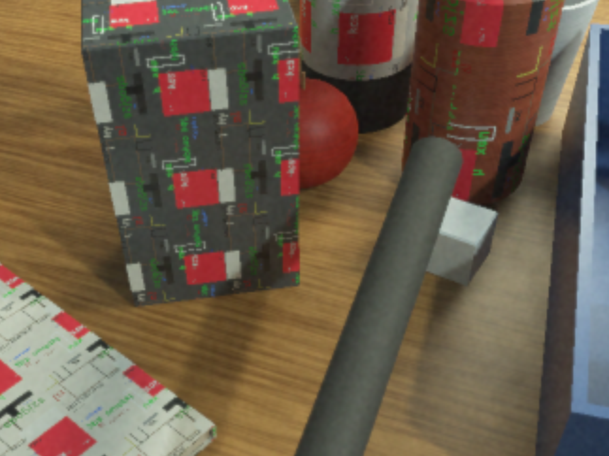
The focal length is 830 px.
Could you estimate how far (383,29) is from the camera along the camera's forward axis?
528mm

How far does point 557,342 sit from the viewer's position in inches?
14.91

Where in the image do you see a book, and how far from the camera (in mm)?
[0,419], 374 mm

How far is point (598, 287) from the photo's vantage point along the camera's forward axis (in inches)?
17.88

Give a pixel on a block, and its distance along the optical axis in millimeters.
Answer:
[462, 242], 442 millimeters

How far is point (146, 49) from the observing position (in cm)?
35.5

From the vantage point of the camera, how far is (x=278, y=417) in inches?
15.32

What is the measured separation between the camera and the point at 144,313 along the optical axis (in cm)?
44.3

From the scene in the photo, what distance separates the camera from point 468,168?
48.7 centimetres
